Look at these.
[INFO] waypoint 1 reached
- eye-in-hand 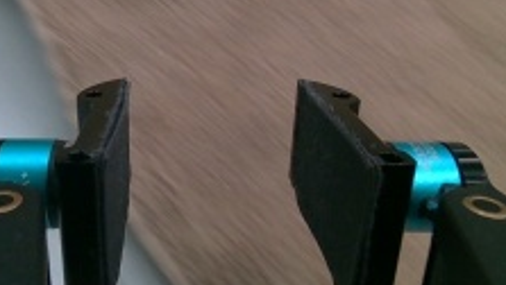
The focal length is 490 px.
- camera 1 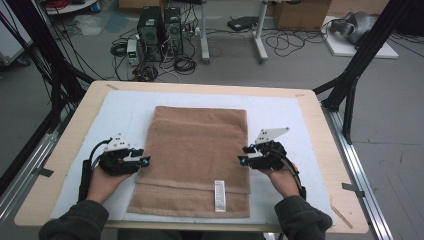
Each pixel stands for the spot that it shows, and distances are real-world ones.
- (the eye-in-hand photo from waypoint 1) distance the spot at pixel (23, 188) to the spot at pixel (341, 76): 134 mm
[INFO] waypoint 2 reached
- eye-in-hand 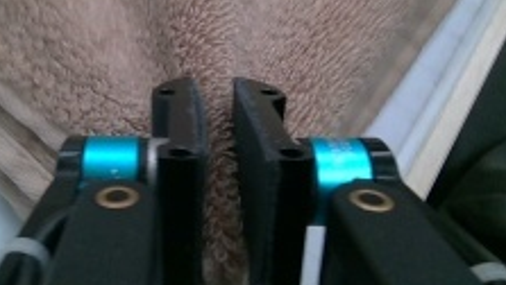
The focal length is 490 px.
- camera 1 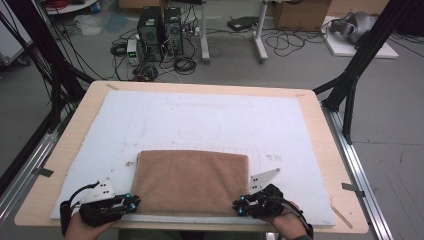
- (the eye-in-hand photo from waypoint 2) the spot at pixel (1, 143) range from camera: 94 mm
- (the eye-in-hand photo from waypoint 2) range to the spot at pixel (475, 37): 187 mm
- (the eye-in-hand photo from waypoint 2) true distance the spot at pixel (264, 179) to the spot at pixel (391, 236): 22 mm
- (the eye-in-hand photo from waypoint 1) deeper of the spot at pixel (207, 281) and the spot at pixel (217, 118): the spot at pixel (217, 118)
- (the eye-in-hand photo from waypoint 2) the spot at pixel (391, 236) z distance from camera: 68 mm
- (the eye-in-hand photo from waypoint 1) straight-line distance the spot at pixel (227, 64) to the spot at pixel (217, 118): 22 mm
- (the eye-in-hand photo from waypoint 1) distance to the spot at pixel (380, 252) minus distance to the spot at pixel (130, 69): -81 mm
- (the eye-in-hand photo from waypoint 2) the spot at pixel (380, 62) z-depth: 162 mm
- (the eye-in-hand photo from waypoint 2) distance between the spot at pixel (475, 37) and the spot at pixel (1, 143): 163 mm
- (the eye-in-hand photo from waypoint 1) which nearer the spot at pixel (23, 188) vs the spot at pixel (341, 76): the spot at pixel (23, 188)
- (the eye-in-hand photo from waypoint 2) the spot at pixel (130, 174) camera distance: 79 mm
